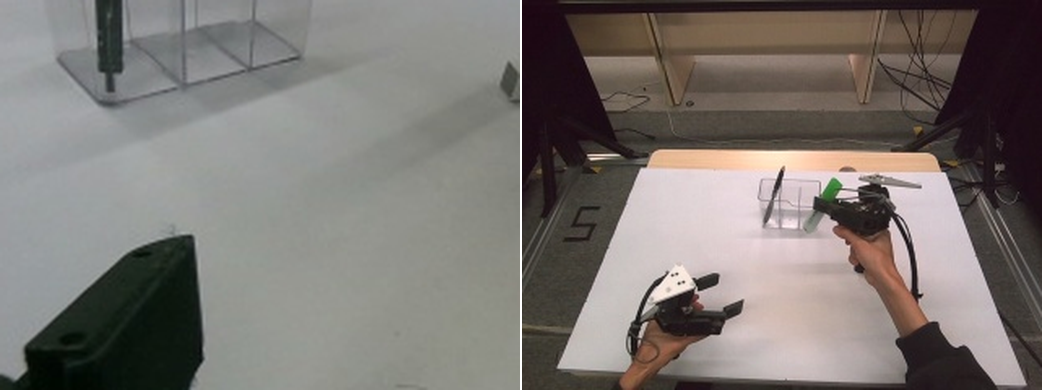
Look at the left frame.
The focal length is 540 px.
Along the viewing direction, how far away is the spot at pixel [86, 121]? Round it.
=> That's 27 centimeters.
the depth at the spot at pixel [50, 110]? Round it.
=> Its depth is about 27 centimeters.
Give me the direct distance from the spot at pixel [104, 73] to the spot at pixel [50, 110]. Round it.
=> Somewhere around 3 centimeters.
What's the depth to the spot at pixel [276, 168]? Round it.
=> That's 25 centimeters.
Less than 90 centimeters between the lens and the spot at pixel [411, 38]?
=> yep
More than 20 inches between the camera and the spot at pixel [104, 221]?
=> nope
